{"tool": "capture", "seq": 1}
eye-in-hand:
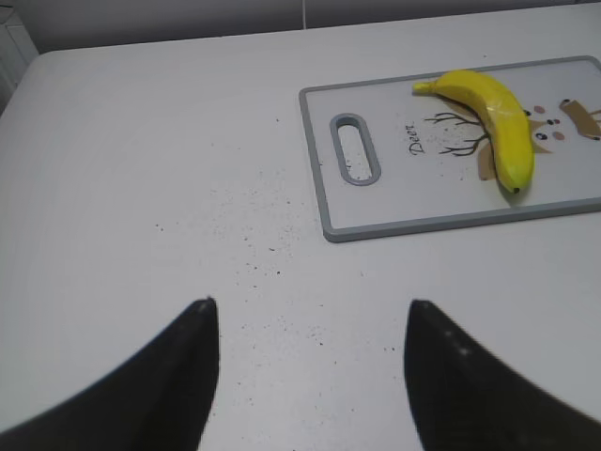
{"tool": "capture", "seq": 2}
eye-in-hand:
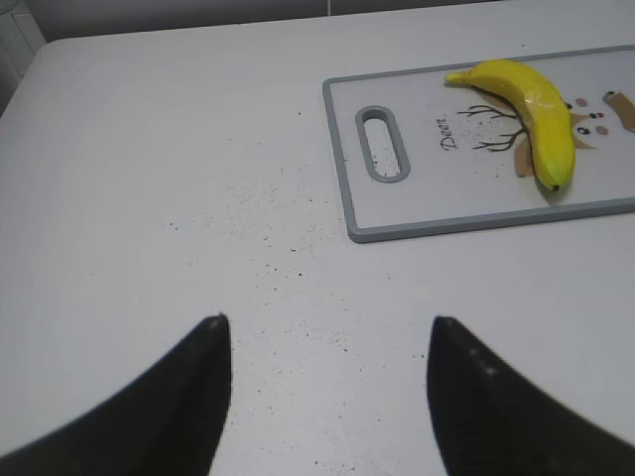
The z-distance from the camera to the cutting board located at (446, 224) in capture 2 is 41.0 cm.
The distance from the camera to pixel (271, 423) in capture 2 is 32.4 cm.
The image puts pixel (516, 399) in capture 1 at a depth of 7.5 cm.
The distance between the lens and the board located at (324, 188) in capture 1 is 45.1 cm.
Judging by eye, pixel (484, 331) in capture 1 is 35.6 cm from the camera.
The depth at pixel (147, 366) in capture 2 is 9.2 cm.
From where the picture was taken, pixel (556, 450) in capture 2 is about 7.1 cm away.
